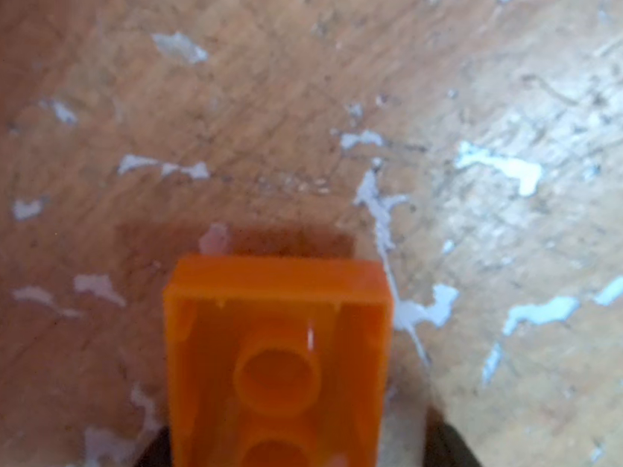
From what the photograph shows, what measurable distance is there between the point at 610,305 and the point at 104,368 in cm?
8.7

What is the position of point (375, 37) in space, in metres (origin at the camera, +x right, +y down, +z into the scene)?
(0.009, -0.026, 0.068)

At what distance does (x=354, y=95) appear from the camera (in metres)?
0.071

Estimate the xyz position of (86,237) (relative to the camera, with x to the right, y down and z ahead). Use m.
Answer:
(-0.036, 0.000, 0.079)

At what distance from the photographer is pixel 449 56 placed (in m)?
0.069

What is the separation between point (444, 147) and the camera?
0.075 metres

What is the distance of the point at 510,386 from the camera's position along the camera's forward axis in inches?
3.68

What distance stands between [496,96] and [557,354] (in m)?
0.045

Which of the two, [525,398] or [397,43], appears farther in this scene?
[525,398]

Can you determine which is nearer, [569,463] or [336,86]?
[336,86]

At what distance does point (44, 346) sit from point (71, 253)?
0.72 inches

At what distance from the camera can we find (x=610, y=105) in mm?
73

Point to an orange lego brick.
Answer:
(279,432)

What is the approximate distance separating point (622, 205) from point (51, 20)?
89 mm

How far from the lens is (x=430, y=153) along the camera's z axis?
0.075m

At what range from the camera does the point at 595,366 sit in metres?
0.092

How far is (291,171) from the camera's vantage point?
0.248ft
